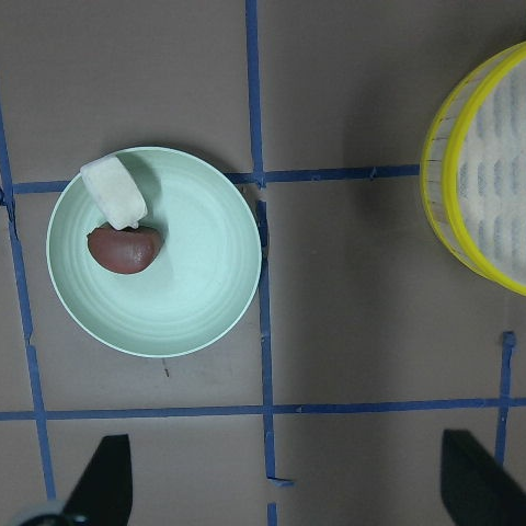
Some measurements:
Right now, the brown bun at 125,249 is 32 centimetres from the gripper tips.
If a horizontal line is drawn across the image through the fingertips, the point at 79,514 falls below it.
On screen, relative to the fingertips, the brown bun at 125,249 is higher.
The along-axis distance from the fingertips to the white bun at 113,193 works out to 29 centimetres.
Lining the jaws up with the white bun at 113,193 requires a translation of 13 centimetres left and 9 centimetres up.
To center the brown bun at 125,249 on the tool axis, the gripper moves 12 centimetres left and 4 centimetres up.
